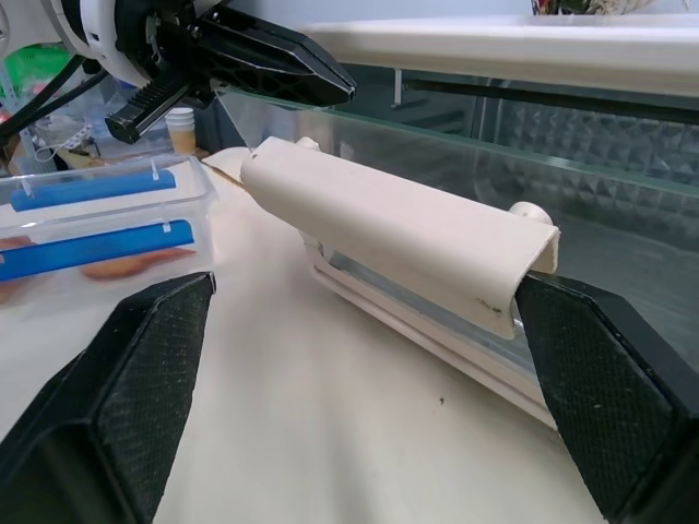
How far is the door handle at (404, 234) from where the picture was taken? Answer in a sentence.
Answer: As far as I can tell, the door handle at (404, 234) is 11.6 centimeters from the camera.
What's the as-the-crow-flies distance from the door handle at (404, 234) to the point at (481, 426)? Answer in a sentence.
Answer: Taking depth into account, the door handle at (404, 234) and the point at (481, 426) are 15.9 centimeters apart.
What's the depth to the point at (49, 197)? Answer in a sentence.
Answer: The point at (49, 197) lies at roughly 38.2 centimeters from the camera.
